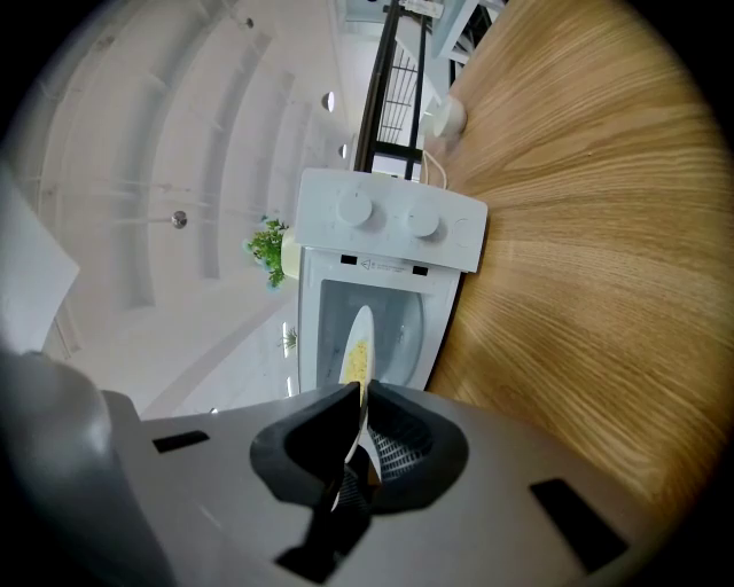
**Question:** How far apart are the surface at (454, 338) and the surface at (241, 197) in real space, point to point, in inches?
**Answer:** 153.6 inches

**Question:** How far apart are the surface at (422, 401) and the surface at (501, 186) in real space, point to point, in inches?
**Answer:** 10.5 inches

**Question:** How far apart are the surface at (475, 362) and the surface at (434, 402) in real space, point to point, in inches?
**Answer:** 6.8 inches

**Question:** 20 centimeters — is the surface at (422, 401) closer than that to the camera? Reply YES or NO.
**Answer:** YES

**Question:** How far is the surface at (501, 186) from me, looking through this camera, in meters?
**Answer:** 0.172 meters

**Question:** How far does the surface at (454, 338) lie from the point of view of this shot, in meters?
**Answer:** 0.266 meters

